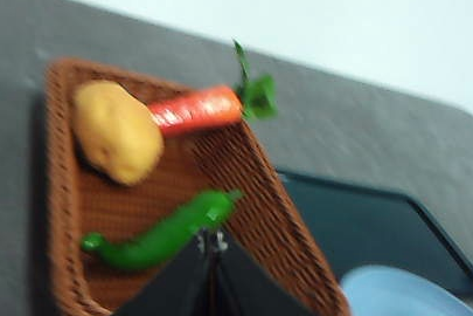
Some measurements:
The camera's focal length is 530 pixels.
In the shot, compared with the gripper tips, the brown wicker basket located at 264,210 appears higher.
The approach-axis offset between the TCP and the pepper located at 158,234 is 9in.
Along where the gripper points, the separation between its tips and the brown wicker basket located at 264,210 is 11in.
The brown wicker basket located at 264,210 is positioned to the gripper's right.
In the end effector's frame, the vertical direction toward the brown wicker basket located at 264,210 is down.
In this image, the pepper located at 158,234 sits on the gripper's left.
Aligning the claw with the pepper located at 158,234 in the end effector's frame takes 2in left and 5in down.
